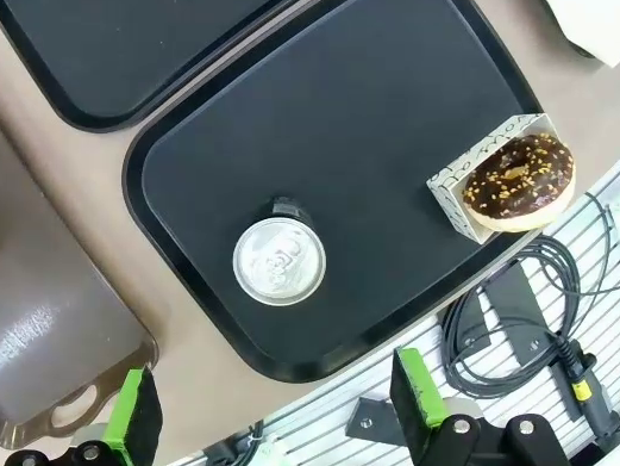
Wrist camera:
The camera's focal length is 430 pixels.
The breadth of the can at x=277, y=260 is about 5 cm.
